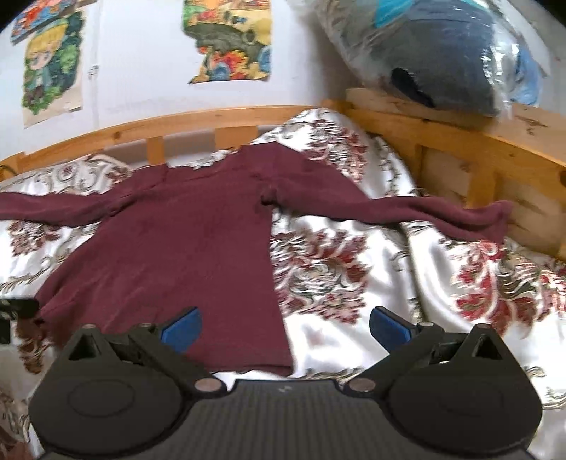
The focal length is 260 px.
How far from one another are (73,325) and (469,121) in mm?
633

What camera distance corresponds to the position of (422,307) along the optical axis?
0.220m

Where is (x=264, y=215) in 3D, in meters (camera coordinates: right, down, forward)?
(-0.035, -0.050, 0.437)

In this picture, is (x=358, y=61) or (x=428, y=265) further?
(x=358, y=61)

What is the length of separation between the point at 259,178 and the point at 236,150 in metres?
0.223

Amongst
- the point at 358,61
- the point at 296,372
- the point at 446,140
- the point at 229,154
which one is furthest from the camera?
the point at 229,154

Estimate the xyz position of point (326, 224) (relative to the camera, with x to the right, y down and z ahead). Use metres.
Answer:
(0.059, -0.029, 0.372)

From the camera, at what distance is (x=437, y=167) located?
0.435m

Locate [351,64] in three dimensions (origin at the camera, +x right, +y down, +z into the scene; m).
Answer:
(0.159, -0.435, 0.509)

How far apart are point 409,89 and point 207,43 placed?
573 millimetres

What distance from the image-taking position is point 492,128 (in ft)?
0.917

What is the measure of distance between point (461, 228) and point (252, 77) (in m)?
0.671

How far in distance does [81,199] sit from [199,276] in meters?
0.387

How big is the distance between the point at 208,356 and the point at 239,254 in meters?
0.173

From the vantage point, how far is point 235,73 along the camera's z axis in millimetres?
632

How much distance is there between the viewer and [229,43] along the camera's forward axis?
1.900 feet

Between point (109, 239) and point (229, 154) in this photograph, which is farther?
point (229, 154)

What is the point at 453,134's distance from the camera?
13.88 inches

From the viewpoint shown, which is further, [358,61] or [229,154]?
[229,154]

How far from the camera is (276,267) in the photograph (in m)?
0.340

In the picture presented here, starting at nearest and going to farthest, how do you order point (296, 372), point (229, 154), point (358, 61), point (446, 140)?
point (296, 372) < point (446, 140) < point (358, 61) < point (229, 154)

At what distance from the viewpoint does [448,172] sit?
411 millimetres

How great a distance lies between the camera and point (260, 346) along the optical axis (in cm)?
23.1
